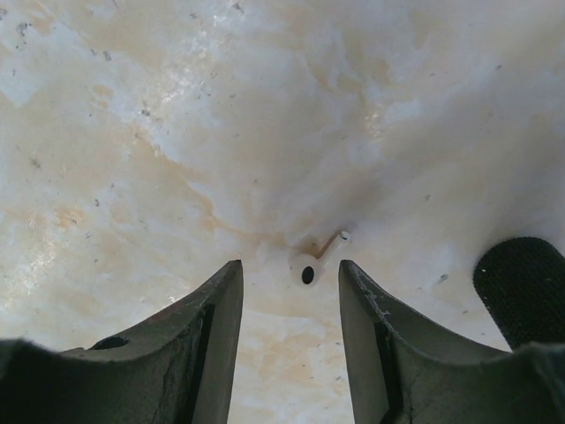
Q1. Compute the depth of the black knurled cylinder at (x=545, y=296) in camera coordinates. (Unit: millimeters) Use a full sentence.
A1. The black knurled cylinder at (x=545, y=296) lies at roughly 135 millimeters from the camera.

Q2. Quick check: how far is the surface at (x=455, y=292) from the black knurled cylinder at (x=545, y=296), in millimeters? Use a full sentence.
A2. Measured in 3D, the distance from the surface at (x=455, y=292) to the black knurled cylinder at (x=545, y=296) is 46 millimeters.

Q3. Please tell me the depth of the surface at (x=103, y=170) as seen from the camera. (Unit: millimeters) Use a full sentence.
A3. Measured from the camera, the surface at (x=103, y=170) is 157 millimeters away.

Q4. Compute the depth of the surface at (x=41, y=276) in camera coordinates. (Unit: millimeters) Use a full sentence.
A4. From the viewpoint of this photo, the surface at (x=41, y=276) is 185 millimeters away.

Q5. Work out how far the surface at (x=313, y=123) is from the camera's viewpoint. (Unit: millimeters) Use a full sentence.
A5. The camera sees the surface at (x=313, y=123) at a depth of 144 millimeters.

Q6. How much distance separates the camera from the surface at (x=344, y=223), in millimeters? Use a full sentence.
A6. The surface at (x=344, y=223) sits 164 millimeters from the camera.

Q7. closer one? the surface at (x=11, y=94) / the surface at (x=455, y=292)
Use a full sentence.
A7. Of the surface at (x=11, y=94) and the surface at (x=455, y=292), the lower depth value goes to the surface at (x=11, y=94).

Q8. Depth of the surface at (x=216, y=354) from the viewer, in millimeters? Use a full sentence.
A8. In this image, the depth of the surface at (x=216, y=354) is roughly 98 millimeters.

